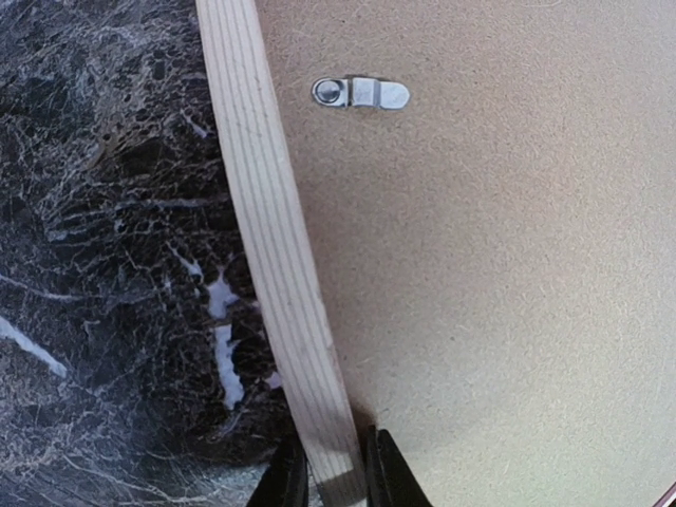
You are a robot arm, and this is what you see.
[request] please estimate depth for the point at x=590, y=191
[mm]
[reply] 113 millimetres.
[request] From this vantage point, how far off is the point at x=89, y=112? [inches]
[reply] 3.3 inches.
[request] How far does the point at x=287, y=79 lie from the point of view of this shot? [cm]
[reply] 8.9 centimetres.
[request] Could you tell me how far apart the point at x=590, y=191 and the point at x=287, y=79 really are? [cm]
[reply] 11.7 centimetres.
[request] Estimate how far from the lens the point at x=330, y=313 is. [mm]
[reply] 96 millimetres.
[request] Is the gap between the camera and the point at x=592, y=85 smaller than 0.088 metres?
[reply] No.
